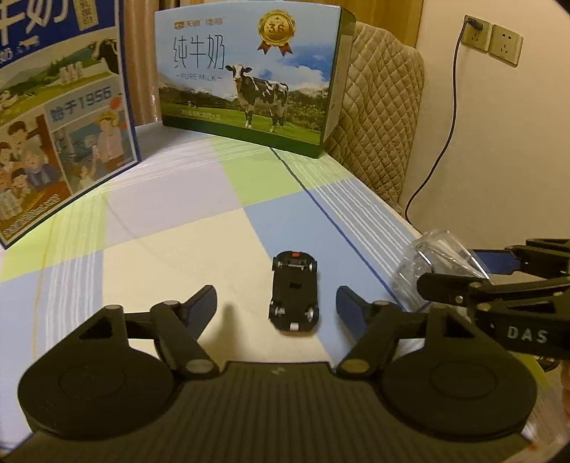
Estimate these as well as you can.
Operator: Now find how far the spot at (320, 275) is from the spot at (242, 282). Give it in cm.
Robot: 6 centimeters
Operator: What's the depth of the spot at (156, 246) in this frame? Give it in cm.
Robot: 21 centimeters
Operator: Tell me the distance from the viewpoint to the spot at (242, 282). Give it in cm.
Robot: 20 centimeters
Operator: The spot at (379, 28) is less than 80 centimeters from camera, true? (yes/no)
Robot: yes
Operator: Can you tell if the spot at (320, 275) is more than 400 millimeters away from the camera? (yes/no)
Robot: no
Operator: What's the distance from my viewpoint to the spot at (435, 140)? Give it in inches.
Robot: 25 inches
